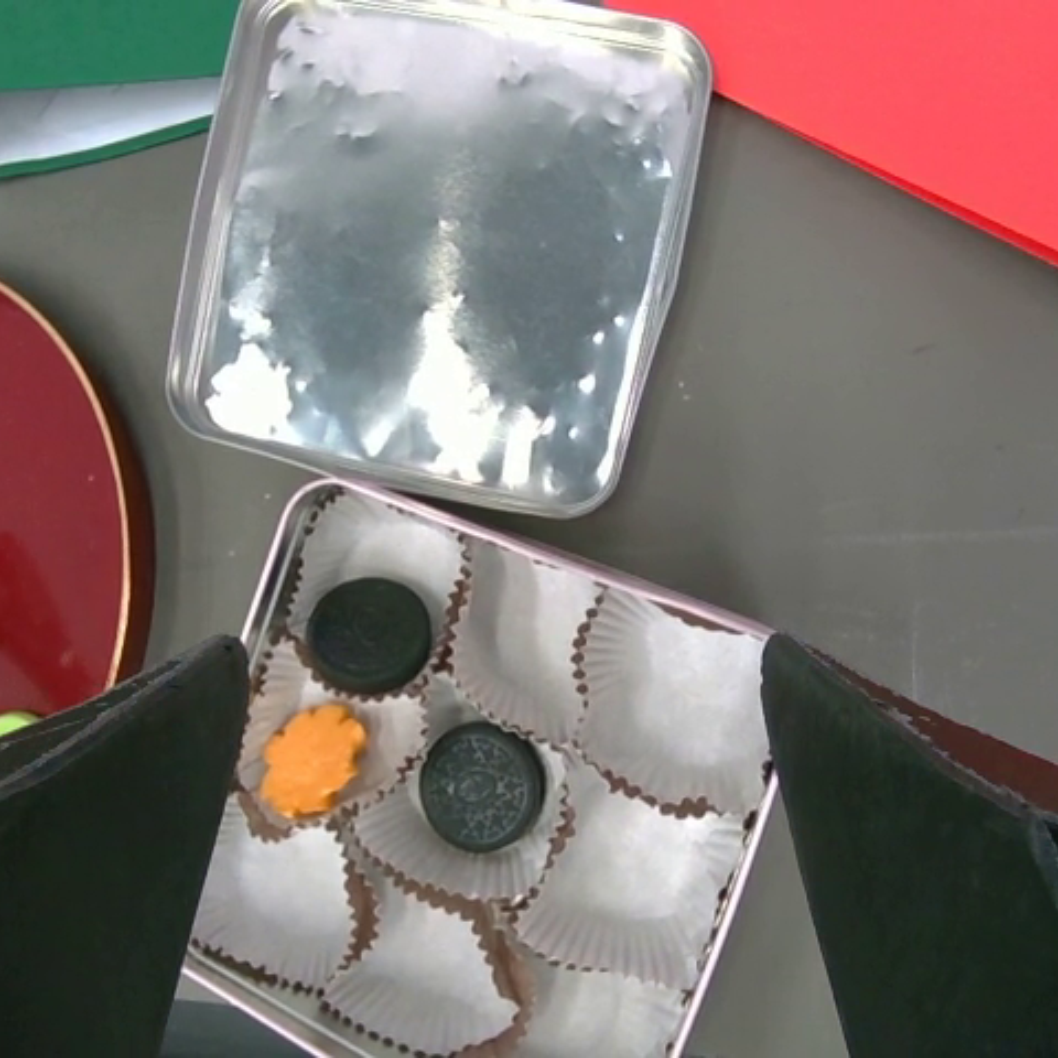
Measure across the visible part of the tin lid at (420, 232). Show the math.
True size ≈ 18.9 cm
Edges: (201, 187), (672, 284)
Apparent size = sqrt((672 - 201)^2 + (284 - 187)^2) = 481 px
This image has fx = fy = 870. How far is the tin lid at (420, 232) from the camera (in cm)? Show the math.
Distance = focal length * true size / apparent size = 870 * 18.9 / 481 = 34.2 cm
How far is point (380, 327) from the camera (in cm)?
33.4
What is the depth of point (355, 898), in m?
0.305
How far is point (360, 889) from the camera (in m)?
0.306
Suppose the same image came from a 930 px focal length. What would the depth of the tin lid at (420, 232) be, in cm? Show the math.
Distance = focal length * true size / apparent size = 930 * 18.9 / 481 = 36.5 cm
